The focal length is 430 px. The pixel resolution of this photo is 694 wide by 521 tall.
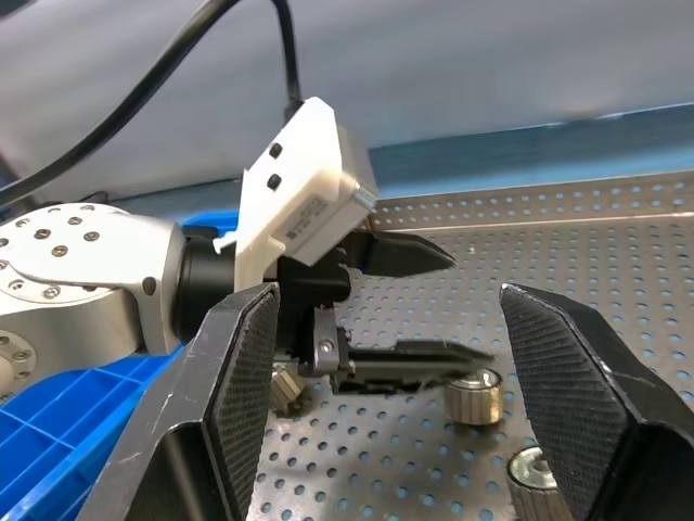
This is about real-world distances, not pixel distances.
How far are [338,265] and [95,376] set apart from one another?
294 millimetres

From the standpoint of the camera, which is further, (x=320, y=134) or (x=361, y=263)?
(x=361, y=263)

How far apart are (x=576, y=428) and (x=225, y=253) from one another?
139mm

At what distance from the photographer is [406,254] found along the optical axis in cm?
22.9

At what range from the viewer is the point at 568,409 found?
0.074 m

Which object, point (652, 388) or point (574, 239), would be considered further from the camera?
point (574, 239)

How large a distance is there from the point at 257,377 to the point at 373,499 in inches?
7.31

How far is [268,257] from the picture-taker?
0.151m

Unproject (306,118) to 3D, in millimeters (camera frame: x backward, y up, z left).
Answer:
(-148, 50, 12)

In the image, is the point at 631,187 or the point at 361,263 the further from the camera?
the point at 631,187

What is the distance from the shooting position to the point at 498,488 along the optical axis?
0.215m

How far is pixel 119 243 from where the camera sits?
16.0 centimetres

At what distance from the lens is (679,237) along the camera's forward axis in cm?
32.6

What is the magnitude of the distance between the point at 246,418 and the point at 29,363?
0.121 meters

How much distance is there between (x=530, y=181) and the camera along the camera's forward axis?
46.4cm

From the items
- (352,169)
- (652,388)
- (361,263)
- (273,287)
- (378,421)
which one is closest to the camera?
(652,388)

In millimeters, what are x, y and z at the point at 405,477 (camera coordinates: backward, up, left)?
(-236, -119, -36)

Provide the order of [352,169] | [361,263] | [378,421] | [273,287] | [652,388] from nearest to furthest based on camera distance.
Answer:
[652,388]
[273,287]
[352,169]
[361,263]
[378,421]

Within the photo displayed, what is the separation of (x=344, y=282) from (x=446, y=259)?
0.077 meters

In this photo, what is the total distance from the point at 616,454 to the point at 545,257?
32.4cm

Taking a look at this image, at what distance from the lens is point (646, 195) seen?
361mm

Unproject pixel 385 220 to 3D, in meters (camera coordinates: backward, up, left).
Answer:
(-0.499, 0.048, -0.053)

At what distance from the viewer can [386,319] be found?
0.355m
